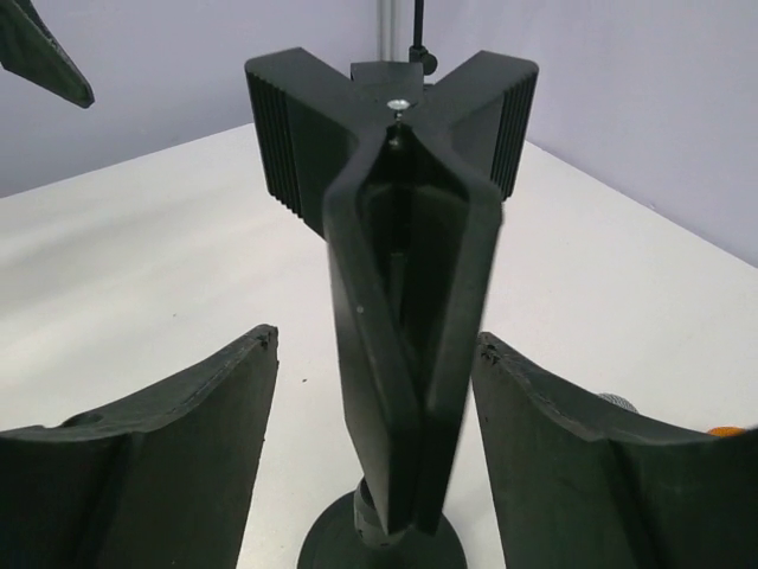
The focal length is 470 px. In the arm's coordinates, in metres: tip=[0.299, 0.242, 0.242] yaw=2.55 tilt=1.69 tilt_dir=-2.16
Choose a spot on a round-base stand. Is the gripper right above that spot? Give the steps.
Round-base stand: at (333, 545)
Where the gripper would land: (374, 549)
Error right in the image ≈ -0.026 m
Error up in the image ≈ 0.003 m
Image right, in the arm's axes = (cos(yaw), sin(yaw)) = (cos(2.55), sin(2.55)) = (-0.830, 0.558)
Image up, in the arm's axes = (-sin(yaw), cos(yaw)) = (-0.558, -0.830)
Move = error right * image right + error up * image up = -0.026 * (-0.830, 0.558) + 0.003 * (-0.558, -0.830) = (0.020, -0.017) m
New position = tip + move = (0.299, 0.242) + (0.020, -0.017) = (0.319, 0.225) m
Distance to move = sqrt(0.020^2 + (-0.017)^2) = 0.026 m
Lined up (within 0.02 m)? 0.026 >= 0.02, so no
